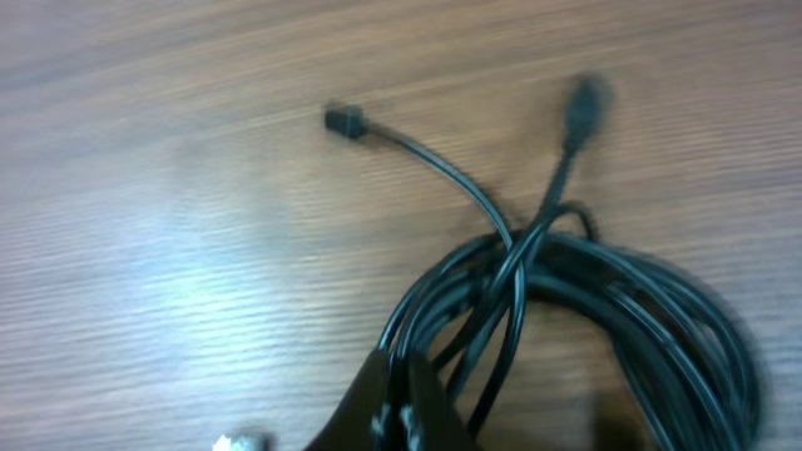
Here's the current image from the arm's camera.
From the image, the width of the smaller connector at pixel [343, 118] is estimated at 0.6 inches.
The camera is separated from the smaller connector at pixel [343, 118] by 5.9 inches.
